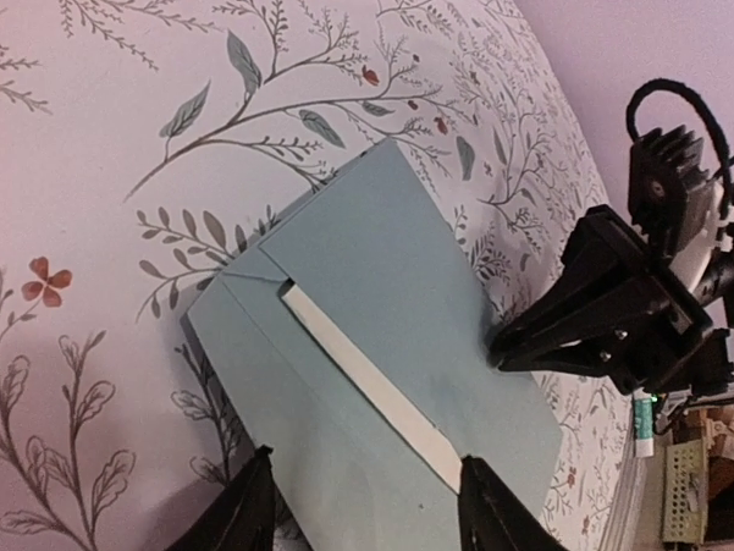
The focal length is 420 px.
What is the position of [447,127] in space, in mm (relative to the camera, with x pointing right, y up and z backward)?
(47, 85, -228)

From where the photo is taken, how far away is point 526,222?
27.9cm

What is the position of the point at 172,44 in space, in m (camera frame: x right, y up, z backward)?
(-0.064, 0.076, -0.113)

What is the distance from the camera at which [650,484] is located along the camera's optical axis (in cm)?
47.7

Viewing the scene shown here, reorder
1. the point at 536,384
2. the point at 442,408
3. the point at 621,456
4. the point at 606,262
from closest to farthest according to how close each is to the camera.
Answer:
the point at 442,408
the point at 606,262
the point at 536,384
the point at 621,456

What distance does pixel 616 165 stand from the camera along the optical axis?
599 millimetres

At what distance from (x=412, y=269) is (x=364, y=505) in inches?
3.70

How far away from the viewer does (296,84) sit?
0.149 m

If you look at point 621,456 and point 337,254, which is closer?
point 337,254

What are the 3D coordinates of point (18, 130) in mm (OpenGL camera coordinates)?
(-89, 36, -76)

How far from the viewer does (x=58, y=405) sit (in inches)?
2.88

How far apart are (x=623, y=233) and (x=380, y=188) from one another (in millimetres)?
139

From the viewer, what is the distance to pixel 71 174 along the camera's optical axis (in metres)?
0.086

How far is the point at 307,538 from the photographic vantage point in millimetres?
106

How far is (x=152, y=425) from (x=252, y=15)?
0.151 m

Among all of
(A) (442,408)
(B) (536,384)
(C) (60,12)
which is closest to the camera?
(C) (60,12)

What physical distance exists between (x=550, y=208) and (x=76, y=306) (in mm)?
341

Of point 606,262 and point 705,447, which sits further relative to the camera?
point 705,447

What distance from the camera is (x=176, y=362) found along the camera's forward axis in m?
0.097

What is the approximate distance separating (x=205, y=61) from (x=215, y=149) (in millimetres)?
35

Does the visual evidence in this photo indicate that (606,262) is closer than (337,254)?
No

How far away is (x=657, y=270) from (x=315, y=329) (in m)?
0.177

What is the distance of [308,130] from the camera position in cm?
14.9
